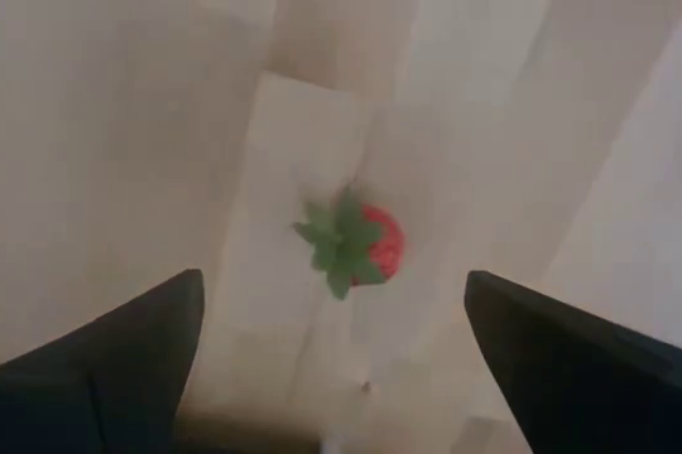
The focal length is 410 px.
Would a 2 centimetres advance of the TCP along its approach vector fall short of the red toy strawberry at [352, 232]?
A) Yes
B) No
A
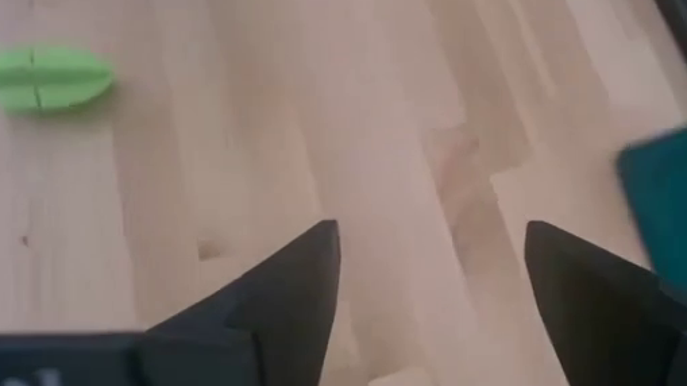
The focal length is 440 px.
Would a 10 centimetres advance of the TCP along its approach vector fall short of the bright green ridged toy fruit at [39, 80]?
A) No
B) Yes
B
